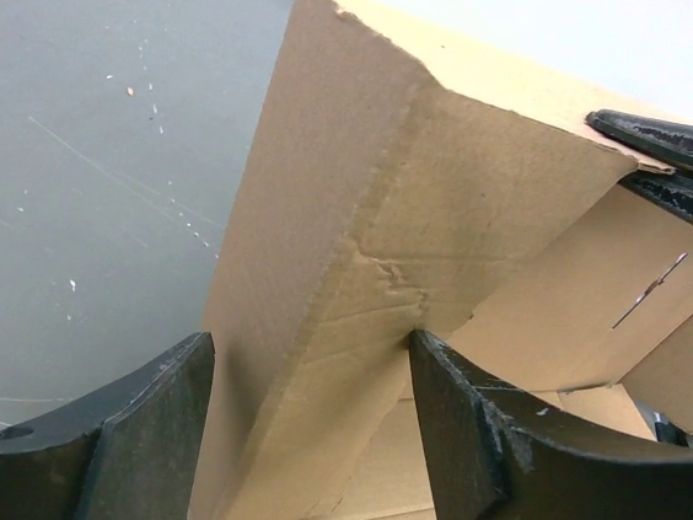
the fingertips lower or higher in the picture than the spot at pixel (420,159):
lower
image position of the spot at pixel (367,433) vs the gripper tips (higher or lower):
lower
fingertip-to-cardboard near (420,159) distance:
0.075 m
